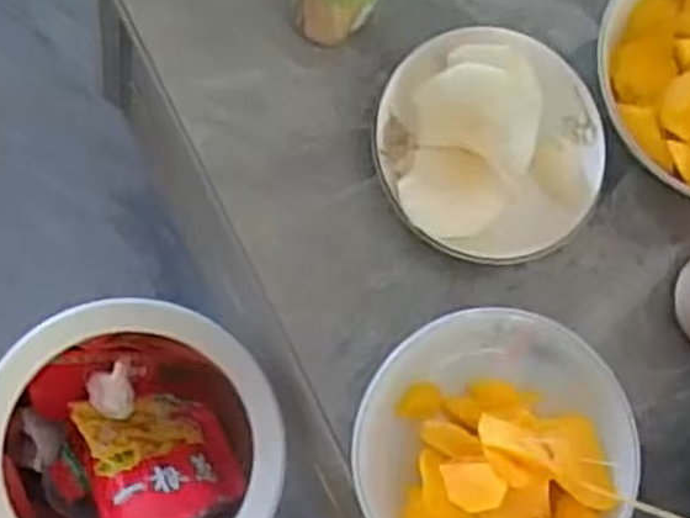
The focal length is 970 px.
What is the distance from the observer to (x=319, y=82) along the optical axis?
0.644 metres

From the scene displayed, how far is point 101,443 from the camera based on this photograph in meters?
0.724

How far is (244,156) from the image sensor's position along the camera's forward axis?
24.72 inches

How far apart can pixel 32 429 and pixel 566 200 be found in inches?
17.76

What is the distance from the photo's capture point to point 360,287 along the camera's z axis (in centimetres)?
62.1

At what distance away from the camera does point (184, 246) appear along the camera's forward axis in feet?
3.388

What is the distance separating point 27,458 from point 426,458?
357 millimetres

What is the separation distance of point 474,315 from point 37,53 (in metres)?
0.667

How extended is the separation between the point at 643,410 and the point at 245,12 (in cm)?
37.0

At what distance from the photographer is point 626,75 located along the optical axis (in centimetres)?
65.4

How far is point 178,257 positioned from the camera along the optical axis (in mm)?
1032

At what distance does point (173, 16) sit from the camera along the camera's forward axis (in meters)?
0.633

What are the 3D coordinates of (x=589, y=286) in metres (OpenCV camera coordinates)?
(0.162, 0.020, 0.654)

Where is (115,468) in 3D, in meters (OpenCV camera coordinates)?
(-0.173, 0.157, 0.712)

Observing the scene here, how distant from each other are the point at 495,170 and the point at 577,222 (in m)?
0.069

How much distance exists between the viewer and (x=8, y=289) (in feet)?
3.357

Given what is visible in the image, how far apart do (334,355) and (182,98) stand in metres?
0.189

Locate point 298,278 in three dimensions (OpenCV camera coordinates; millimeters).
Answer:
(-30, 13, 617)
